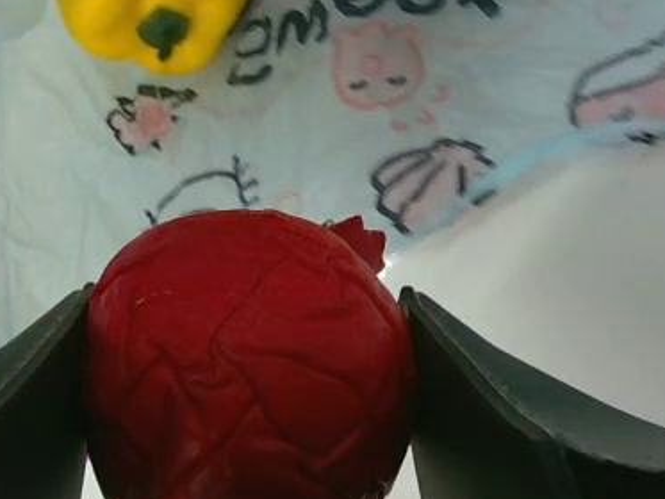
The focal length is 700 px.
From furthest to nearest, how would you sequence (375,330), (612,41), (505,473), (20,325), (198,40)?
(20,325) → (198,40) → (612,41) → (375,330) → (505,473)

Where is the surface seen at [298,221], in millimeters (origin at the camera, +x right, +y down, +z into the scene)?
(-6, -5, 129)

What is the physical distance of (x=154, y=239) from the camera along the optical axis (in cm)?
12.2

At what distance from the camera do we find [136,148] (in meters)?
0.319

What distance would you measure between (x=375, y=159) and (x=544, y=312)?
8.1 centimetres

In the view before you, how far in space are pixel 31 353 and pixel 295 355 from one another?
0.133ft

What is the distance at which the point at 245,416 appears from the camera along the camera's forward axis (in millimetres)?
104

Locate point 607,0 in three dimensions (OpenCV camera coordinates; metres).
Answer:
(0.093, -0.085, 0.241)

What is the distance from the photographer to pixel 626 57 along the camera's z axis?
0.240 m

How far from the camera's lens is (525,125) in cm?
25.5

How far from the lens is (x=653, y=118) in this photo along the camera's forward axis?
0.238 metres

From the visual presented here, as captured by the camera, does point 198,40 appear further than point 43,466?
Yes

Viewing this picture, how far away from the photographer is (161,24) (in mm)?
257

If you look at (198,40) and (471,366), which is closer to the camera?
(471,366)

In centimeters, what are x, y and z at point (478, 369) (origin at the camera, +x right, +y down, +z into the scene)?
(2.1, 1.7, 10.3)

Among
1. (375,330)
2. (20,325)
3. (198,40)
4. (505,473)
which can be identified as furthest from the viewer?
(20,325)

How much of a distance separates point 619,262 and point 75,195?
25.5 centimetres

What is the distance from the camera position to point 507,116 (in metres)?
0.256

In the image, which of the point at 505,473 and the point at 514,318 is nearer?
the point at 505,473

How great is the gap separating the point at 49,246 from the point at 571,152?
26.2cm

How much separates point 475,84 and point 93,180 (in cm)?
19.6

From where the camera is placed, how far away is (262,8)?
0.934ft

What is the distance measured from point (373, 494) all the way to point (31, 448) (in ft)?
0.176
